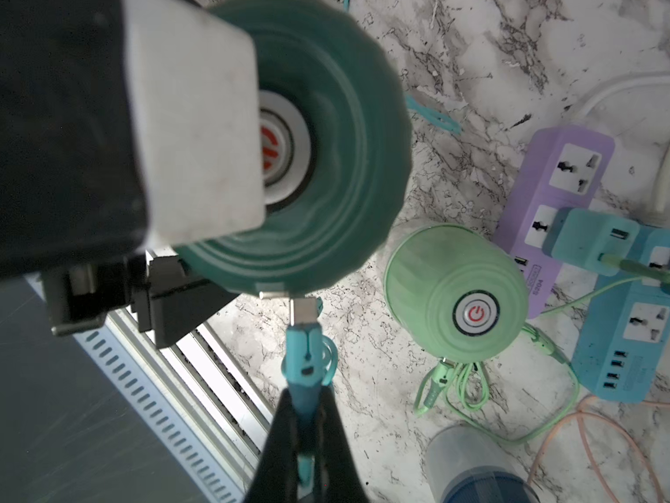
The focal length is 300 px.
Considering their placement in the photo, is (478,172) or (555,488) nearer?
(478,172)

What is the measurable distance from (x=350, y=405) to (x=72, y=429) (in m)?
0.326

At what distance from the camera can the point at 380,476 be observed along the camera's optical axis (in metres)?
0.367

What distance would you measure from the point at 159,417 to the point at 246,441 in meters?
0.103

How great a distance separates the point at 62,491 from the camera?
13.49 inches

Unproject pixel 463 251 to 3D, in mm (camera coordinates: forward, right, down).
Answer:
(200, 81, 0)

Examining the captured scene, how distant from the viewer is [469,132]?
0.940ft

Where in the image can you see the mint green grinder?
[454,293]

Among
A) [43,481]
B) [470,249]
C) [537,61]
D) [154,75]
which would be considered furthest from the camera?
[43,481]

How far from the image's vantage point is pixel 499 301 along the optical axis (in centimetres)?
20.0

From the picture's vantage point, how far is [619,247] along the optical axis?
0.236m

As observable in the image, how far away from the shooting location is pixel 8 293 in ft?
0.935

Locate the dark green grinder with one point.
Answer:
[332, 142]

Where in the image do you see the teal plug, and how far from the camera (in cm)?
(303, 353), 8.1 cm

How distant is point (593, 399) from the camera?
35.9 centimetres

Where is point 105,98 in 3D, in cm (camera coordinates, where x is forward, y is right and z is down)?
(3.1, -2.7, -1.6)

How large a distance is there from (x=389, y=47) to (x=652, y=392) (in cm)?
43.8

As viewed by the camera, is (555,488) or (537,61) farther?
(555,488)

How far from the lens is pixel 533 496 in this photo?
0.292m

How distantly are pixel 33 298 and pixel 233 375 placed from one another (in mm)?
227
